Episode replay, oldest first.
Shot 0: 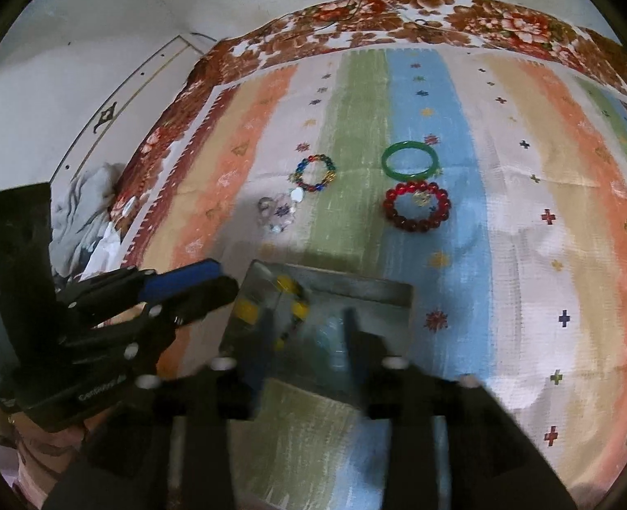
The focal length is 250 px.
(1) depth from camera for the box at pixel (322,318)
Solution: 24 cm
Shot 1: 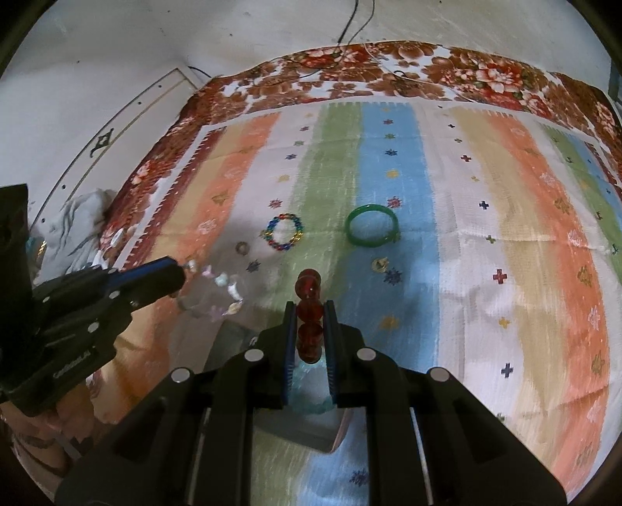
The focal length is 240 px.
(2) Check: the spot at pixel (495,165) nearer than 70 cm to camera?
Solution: yes
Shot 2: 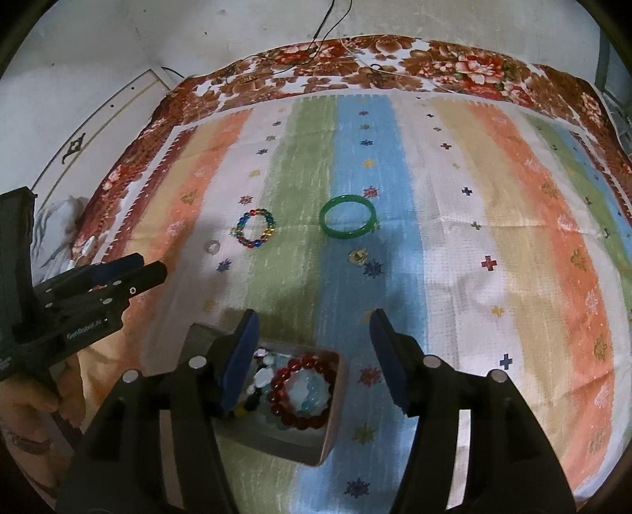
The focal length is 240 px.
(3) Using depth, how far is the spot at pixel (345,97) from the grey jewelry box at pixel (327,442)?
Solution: 64 cm
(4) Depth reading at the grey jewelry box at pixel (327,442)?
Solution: 14 cm
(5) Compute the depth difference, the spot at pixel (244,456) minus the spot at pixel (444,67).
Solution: -34 cm
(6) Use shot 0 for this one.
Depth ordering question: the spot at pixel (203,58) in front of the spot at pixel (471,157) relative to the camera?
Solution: no
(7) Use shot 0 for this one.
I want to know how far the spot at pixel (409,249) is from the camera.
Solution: 25 cm
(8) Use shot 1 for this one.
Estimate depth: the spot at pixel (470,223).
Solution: 28 cm
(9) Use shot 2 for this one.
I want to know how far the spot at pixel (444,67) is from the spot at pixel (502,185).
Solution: 54 cm
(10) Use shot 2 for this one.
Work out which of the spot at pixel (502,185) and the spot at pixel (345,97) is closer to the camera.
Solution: the spot at pixel (502,185)
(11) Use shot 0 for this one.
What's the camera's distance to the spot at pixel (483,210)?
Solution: 23 cm
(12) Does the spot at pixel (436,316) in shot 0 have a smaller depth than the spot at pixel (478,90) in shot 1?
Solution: yes
